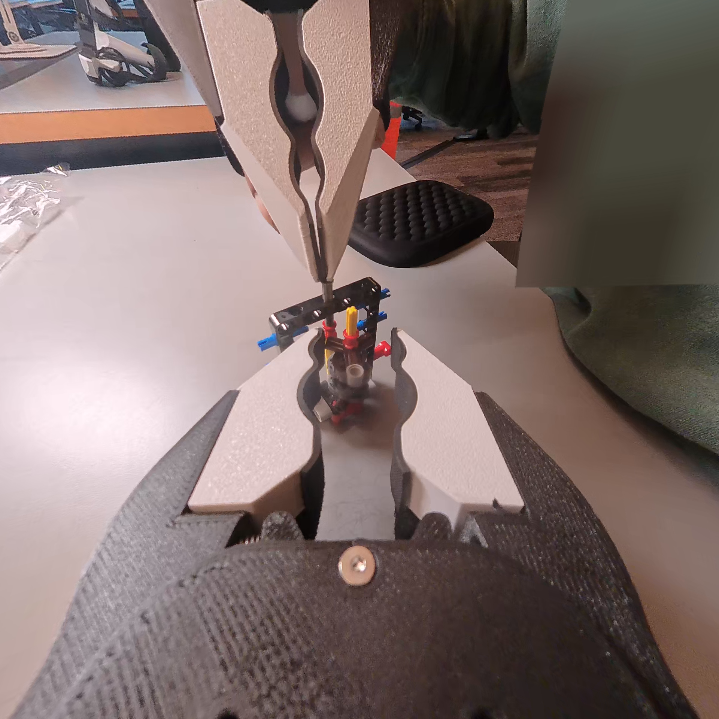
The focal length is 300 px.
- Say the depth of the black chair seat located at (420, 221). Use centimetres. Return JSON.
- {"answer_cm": 32.4}
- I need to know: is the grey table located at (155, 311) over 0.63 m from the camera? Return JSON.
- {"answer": false}
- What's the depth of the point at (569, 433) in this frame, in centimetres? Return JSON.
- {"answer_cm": 19.4}
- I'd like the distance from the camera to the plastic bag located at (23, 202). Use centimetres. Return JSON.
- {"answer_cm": 33.7}
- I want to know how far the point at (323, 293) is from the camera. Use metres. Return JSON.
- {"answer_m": 0.133}
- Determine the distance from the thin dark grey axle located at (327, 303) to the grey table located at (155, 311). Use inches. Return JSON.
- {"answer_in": 8.0}
